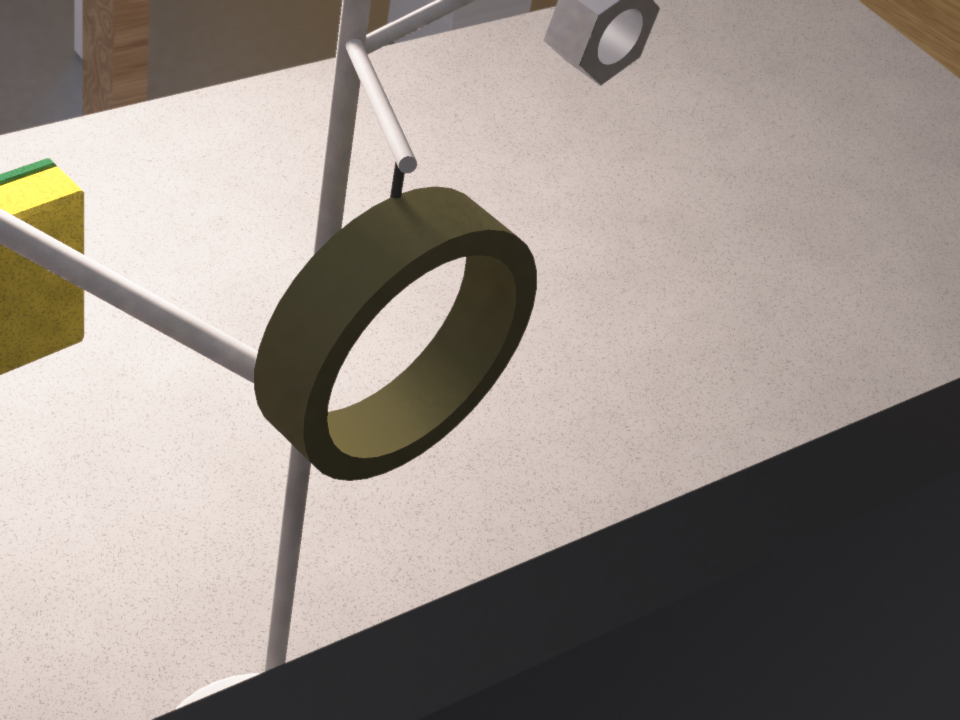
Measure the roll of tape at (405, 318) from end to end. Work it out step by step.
True size ≈ 9.1 cm
Edge pixels: (288, 440), (500, 222)
Apparent size = √((500 − 288)² + (440 − 222)²) = 304 px
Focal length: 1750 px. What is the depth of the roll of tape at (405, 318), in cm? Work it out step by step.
Depth = focal length × true size ÷ apparent size = 1750 × 9.1 ÷ 304 = 52.4 cm
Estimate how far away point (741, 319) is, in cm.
118.2
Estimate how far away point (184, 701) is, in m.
0.878
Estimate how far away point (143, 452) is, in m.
1.011
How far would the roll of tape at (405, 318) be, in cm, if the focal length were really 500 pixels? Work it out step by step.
Depth = focal length × true size ÷ apparent size = 500 × 9.1 ÷ 304 = 15.0 cm
